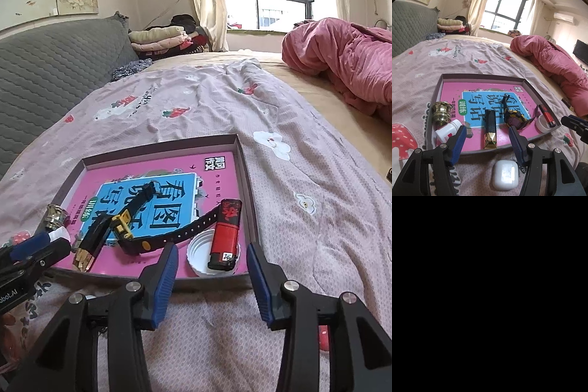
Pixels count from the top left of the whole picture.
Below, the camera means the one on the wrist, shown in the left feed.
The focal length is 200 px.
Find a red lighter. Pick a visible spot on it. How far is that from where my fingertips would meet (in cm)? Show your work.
Where the fingertips would meet: at (215, 251), depth ≈ 12.9 cm
Red lighter: at (227, 234), depth ≈ 18.0 cm
Ahead = object depth - fingertip depth = 18.0 - 12.9 = 5.1 cm
Right of the fingertips ≈ 1.1 cm
Down from the fingertips ≈ -0.2 cm
Distance = √(ahead² + right² + down²) = √(5.1² + 1.1² + (-0.2)²) = 5.2 cm
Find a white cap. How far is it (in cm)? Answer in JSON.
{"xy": [200, 255], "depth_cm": 18.5}
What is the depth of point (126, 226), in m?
0.19
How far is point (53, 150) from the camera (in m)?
0.43
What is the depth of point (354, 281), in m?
0.16
